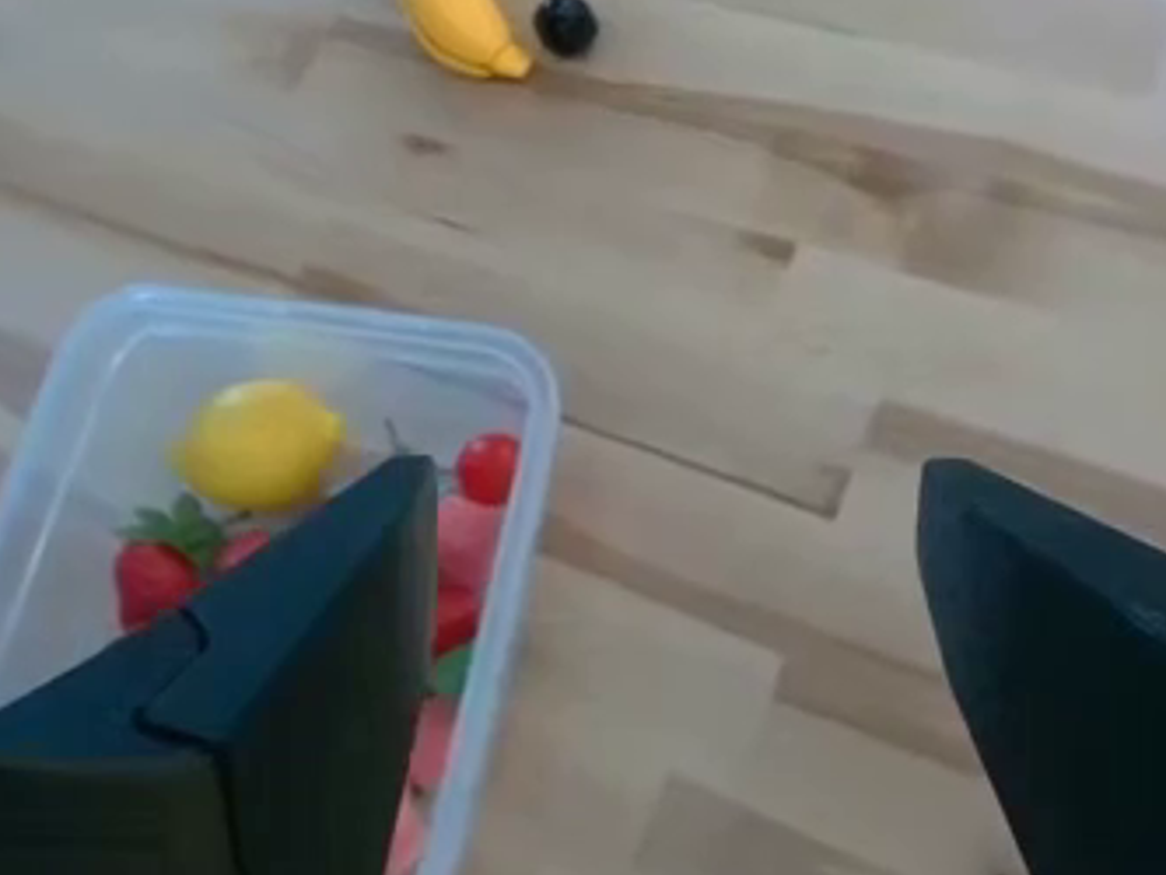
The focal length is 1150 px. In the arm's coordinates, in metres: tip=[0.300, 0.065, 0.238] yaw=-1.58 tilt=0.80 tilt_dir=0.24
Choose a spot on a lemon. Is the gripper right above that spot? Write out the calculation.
Lemon: at (260, 442)
Where the gripper would land: (855, 707)
Error right in the image ~ -0.177 m
Error up in the image ~ 0.080 m
Image right, in the arm's axes = (cos(yaw), sin(yaw)) = (cos(-1.58), sin(-1.58)) = (-0.009, -1.000)
Image up, in the arm's axes = (-sin(yaw), cos(yaw)) = (1.000, -0.009)
Move = error right * image right + error up * image up = -0.177 * (-0.009, -1.000) + 0.080 * (1.000, -0.009) = (0.082, 0.176) m
New position = tip + move = (0.300, 0.065) + (0.082, 0.176) = (0.382, 0.241) m
Length of the move = sqrt(0.082**2 + 0.176**2) = 0.194 m
Lined up (within 0.02 m)? 0.194 >= 0.02, so no
